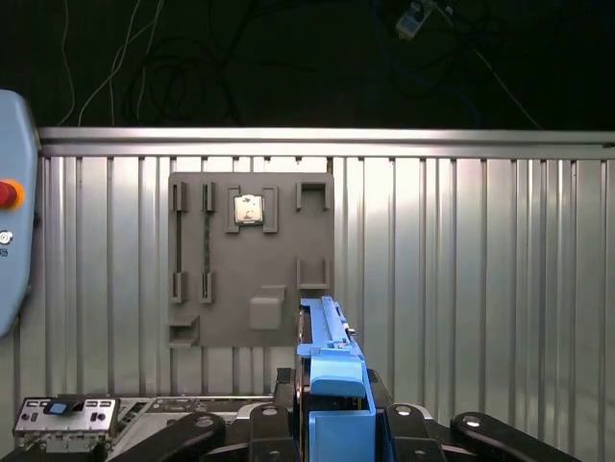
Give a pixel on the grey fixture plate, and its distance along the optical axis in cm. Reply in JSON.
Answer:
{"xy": [250, 259], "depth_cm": 47.4}

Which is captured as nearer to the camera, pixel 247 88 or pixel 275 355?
pixel 275 355

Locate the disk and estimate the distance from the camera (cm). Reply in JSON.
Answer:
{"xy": [332, 371], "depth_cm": 12.4}

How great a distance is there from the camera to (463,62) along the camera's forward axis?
131.1 cm

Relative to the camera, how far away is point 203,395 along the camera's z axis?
18.86 inches

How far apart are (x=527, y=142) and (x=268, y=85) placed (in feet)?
3.272

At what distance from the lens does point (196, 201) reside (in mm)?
469

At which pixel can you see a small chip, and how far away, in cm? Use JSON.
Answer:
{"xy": [248, 208], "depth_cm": 46.2}

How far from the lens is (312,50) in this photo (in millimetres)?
1300

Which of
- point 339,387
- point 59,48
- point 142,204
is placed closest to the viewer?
point 339,387

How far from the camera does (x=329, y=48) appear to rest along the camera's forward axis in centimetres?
130.0

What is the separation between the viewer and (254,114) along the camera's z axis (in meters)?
1.306

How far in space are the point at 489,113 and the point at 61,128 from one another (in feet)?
4.275

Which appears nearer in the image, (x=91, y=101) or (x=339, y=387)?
(x=339, y=387)

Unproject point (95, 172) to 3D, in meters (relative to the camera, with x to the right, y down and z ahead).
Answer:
(-0.269, -0.080, 0.479)

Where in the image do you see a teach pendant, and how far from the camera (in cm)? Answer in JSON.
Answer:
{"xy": [9, 212], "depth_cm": 44.1}

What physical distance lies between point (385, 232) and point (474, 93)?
1.078 meters

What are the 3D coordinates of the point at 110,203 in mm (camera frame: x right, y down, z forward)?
(-251, -41, 480)

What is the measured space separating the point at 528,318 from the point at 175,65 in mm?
1295

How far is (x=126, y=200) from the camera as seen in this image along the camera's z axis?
0.480m

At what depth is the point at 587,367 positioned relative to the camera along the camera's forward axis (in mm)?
493
